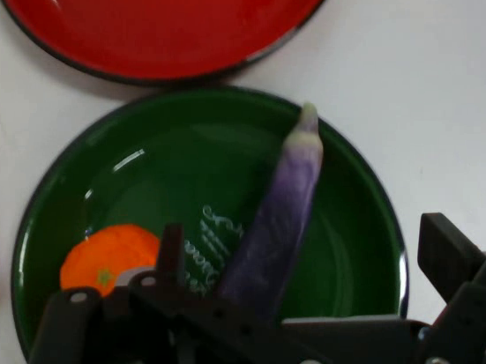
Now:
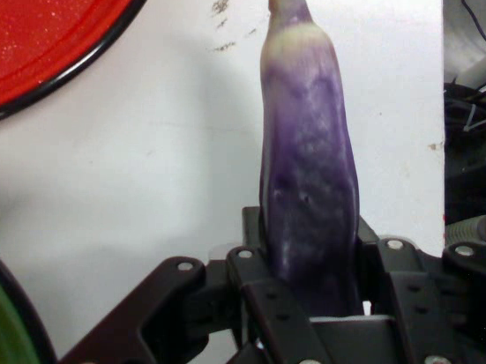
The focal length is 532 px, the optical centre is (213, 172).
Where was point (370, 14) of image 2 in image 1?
out of view
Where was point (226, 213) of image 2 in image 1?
[418, 66]
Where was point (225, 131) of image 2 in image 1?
[401, 18]
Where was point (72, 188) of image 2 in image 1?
[321, 75]
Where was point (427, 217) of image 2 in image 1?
out of view
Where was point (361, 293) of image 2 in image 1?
out of view
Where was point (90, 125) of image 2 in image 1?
[318, 37]
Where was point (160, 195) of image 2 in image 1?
[374, 65]
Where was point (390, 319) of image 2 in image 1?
on the gripper
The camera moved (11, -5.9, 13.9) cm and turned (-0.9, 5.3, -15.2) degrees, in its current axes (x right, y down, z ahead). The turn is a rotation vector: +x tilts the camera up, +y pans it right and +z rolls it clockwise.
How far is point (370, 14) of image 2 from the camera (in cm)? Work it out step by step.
Match in image 1: out of view, so can't triangulate
Estimated depth ~ 24.8 cm
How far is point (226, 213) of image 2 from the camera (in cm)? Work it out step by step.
Match in image 1: (418, 66)
Lens distortion: small
Corrected for the turn = (418, 66) rotated by (0.9, -5.3, 15.2) degrees = (385, 110)
Shift in x = 385 - 226 = 159 px
Pixels from centre = 385 - 213 = 172 px
Depth = (focal length * move right - pixels from centre * move ahead) / shift = (532 * 11 - 172 * 13.9) / 159 = (5852 - 2390.8) / 159 = 3461.2 / 159 = 21.8 cm
